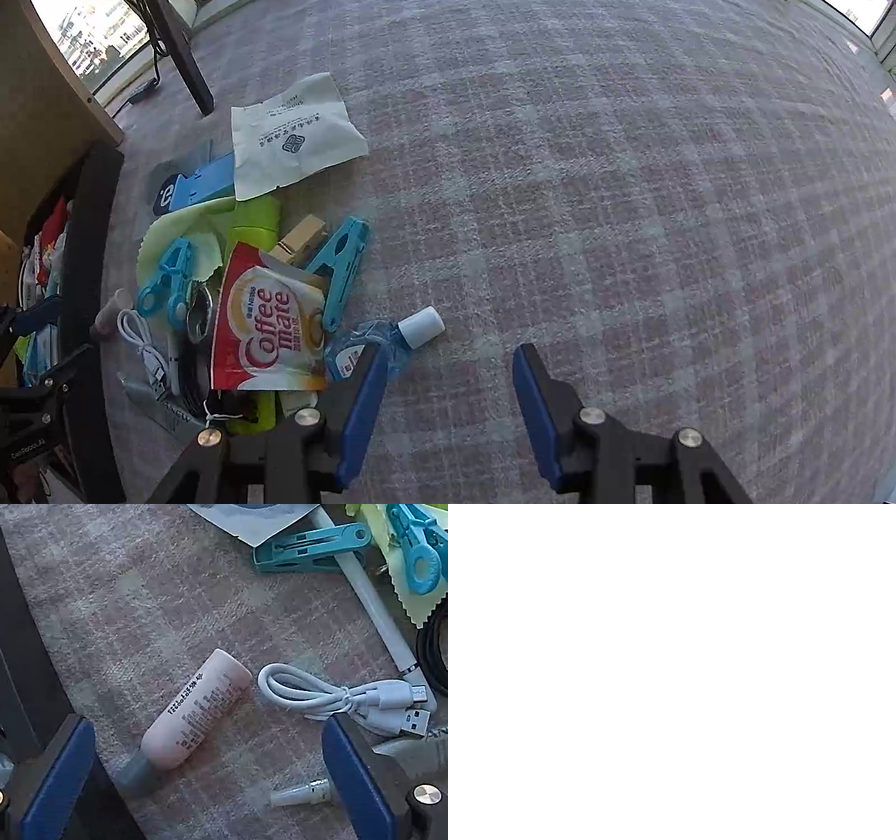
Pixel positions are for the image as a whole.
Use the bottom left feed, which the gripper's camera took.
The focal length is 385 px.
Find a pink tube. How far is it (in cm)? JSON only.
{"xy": [193, 717], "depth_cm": 14.8}
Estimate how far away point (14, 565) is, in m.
0.20
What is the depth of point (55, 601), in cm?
18.9
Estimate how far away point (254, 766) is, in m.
0.16
